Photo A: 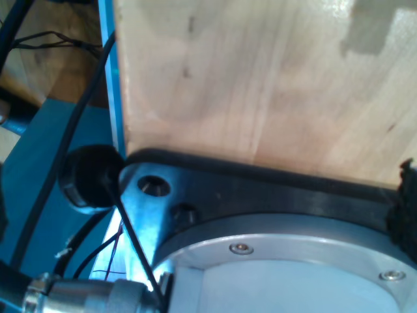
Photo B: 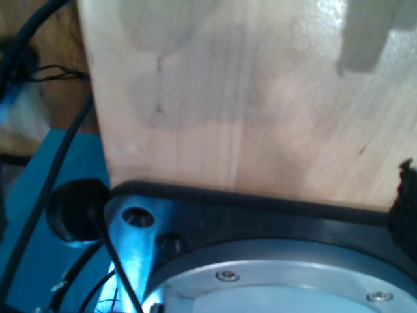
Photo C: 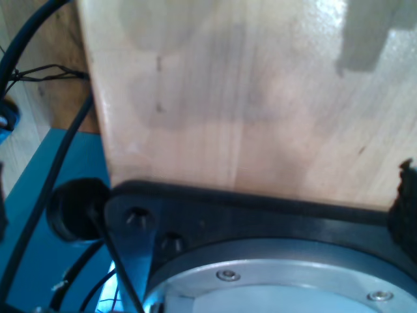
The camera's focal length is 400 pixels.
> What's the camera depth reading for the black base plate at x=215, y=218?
13.4 centimeters.
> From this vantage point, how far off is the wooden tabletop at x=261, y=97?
10.4 centimeters.
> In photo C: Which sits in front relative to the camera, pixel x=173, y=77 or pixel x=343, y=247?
Pixel x=173, y=77.
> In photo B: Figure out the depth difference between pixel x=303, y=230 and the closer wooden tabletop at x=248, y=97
2.8 centimeters.
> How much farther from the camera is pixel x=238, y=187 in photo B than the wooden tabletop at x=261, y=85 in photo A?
2.4 centimeters.
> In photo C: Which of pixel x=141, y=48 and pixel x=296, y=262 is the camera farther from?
Pixel x=296, y=262.
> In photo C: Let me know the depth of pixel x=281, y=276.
13.8 centimeters.
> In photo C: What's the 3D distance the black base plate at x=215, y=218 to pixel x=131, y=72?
5.7 centimeters.
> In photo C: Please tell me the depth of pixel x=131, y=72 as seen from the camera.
10.3 centimeters.
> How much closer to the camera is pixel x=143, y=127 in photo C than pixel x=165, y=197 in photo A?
2.3 centimeters.
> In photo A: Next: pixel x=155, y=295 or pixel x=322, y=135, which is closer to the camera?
Pixel x=322, y=135.
